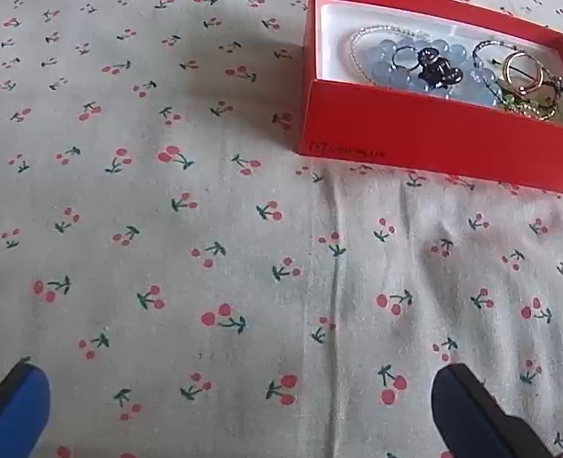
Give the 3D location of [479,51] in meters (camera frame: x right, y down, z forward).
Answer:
(0.124, -0.109, 0.249)

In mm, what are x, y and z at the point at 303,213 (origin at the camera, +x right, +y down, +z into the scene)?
(11, -7, 221)

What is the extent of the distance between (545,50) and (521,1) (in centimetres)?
14.9

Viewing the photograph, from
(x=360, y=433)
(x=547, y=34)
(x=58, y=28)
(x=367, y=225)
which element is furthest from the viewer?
(x=58, y=28)

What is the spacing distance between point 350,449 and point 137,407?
0.087 meters

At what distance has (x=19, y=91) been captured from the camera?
0.250 meters

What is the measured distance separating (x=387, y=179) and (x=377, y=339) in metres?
0.088

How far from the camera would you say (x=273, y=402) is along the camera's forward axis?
6.87 inches

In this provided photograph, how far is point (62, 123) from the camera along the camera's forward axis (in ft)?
0.772

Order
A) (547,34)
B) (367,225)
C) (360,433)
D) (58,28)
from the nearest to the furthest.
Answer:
(360,433) → (367,225) → (547,34) → (58,28)

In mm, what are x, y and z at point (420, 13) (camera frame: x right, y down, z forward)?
(88, -132, 252)

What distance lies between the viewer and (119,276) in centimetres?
19.5

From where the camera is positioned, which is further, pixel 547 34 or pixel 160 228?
pixel 547 34

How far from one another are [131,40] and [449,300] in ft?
0.833

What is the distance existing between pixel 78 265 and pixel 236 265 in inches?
2.90

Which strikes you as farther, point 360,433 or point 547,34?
point 547,34

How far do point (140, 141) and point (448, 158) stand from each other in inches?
6.54

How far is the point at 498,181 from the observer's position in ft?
0.827

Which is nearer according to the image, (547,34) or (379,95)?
(379,95)

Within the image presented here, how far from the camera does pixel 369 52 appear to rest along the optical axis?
236 mm

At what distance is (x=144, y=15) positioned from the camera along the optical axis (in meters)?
0.290

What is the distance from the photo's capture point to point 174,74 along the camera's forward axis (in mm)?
260

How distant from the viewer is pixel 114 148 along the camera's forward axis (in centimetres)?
22.8
